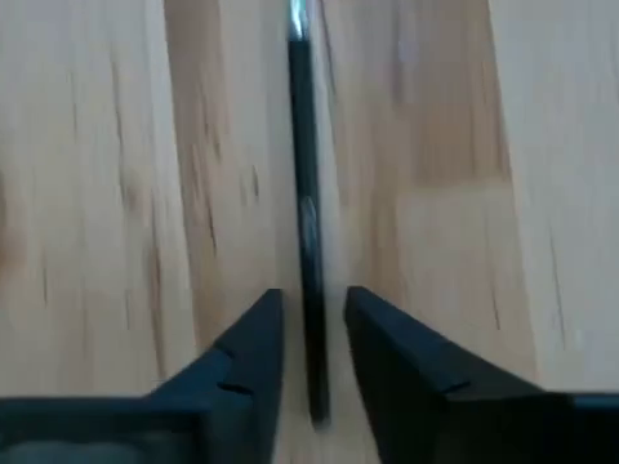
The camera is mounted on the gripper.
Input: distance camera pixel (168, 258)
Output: 9.5 cm.
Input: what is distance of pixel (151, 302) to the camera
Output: 9.7 cm.
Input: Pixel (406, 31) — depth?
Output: 9.1 cm.
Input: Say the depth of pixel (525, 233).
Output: 9.3 cm.
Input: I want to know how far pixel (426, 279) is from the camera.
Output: 9.3 cm.
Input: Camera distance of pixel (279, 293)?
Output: 9.7 cm.
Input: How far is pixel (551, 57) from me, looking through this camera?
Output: 9.0 cm.
